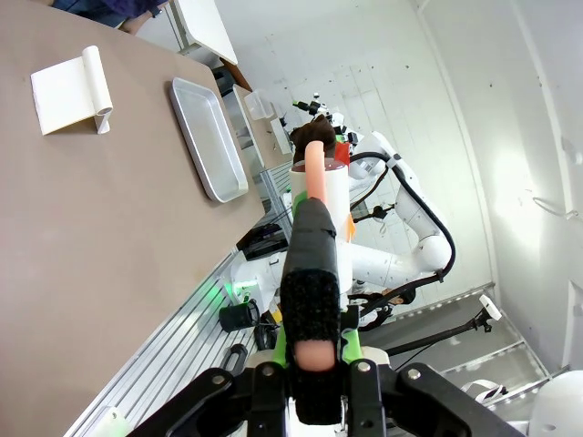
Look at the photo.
[request] If you measured from the camera, would the lint roller near <319, 187> or the table near <92, 228> be closer? Reply in plain English.
[reply] It's the lint roller.
[request] distance from camera to the point at <240, 401>? A rough figure will do. Reply in plain English.
[reply] Roughly 4 in.
[request] So is the point at <148, 61> further from the camera than 40 in, would you say? Yes or no?
[reply] no
[request] Report the depth value at the point at <192, 130>. A rough figure will do. Reply in plain English.
[reply] The point at <192, 130> sits about 33 in away.
[request] Answer this for the image: the point at <276, 193> closer to the camera than the point at <114, 32>? Yes or no?
[reply] no
